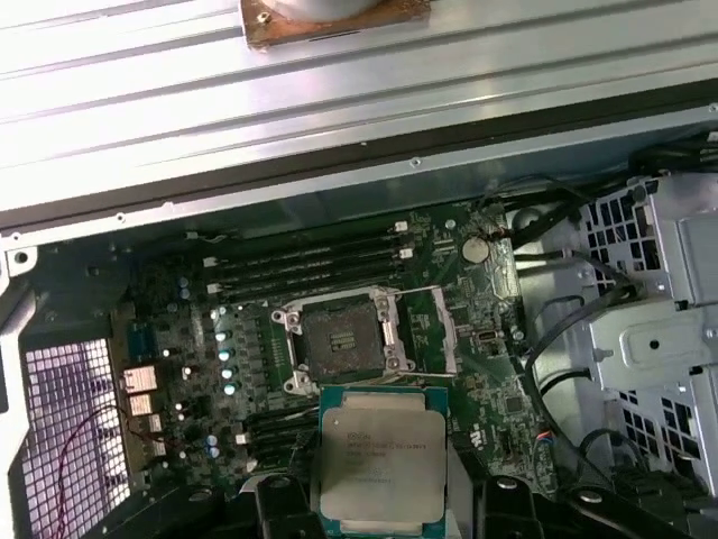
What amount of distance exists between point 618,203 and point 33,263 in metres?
0.35

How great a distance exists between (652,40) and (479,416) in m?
0.34

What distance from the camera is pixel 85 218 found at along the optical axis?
0.20m

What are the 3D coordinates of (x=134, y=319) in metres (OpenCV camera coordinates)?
(-0.174, 0.035, 0.346)

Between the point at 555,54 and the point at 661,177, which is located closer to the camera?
the point at 661,177

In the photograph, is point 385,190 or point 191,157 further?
point 191,157

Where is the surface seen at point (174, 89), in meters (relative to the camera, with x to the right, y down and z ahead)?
(-0.157, -0.159, 0.380)

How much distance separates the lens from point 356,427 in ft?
0.51

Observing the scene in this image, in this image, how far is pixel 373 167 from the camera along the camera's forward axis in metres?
0.20

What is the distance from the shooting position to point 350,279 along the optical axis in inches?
13.67

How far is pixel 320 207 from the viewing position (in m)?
0.29

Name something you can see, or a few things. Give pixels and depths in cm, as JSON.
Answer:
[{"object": "socket", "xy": [342, 337], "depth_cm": 34.6}]

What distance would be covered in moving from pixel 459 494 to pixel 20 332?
0.22 m

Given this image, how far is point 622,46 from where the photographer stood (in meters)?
0.37

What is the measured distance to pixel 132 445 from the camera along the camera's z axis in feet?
1.05

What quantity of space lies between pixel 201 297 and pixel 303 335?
0.284 feet

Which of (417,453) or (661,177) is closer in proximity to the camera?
(417,453)

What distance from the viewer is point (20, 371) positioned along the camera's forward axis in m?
0.22
